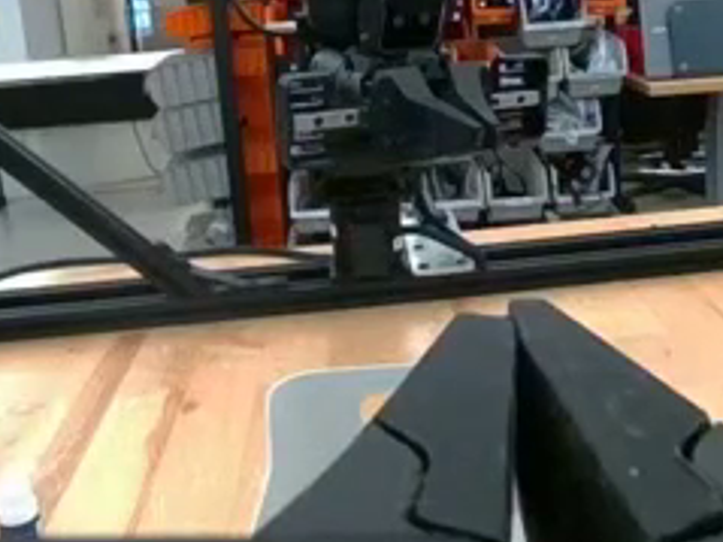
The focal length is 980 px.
### What is the distance between the camera and the spot at (x=204, y=228)?
2.97 m

### What is the distance between the camera and the spot at (x=579, y=134)?
2.25 m

### What is the distance between the camera and the spot at (x=564, y=216)?
2.24 m

### What is the distance between the camera and the spot at (x=74, y=479)?
0.56 m

### What is the distance between the camera and the spot at (x=313, y=140)?
0.60 m

### What is the distance between the camera and the spot at (x=231, y=204)?
2.75 m

